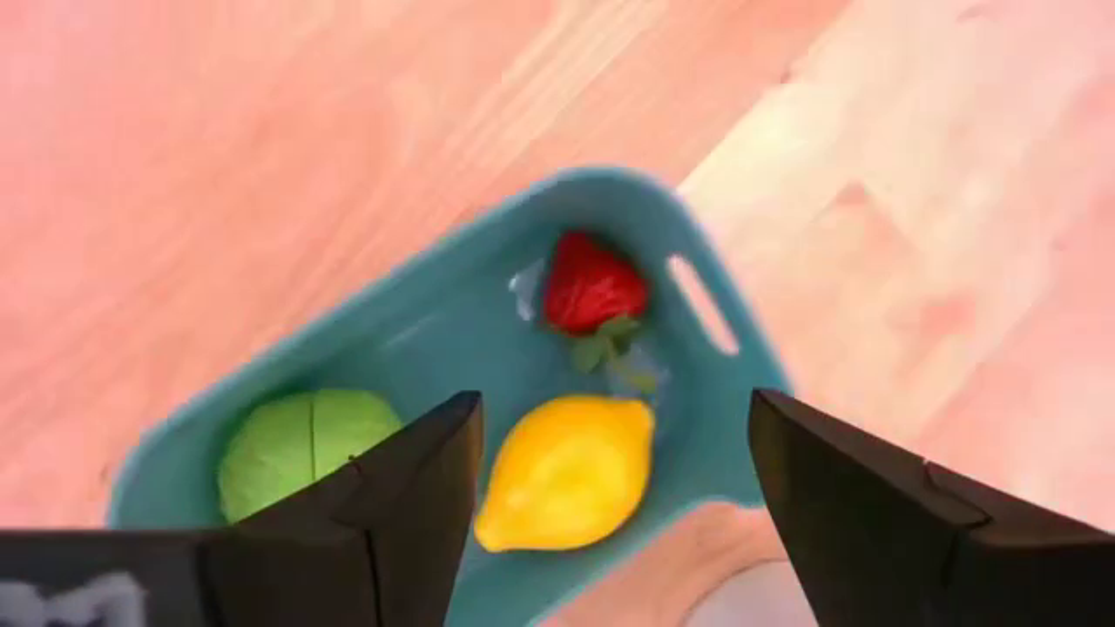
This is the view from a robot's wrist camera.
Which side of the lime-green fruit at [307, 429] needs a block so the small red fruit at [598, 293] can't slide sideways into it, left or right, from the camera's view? right
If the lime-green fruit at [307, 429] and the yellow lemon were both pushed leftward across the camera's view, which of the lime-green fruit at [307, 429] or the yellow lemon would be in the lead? the lime-green fruit
